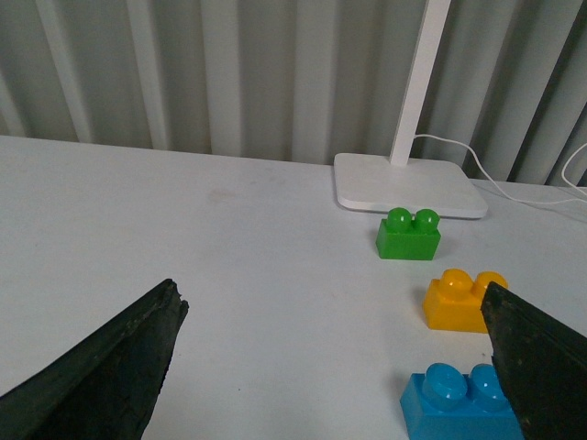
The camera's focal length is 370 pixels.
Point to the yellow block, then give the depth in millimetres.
(x=452, y=300), 333 millimeters

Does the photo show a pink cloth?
no

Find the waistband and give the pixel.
not found

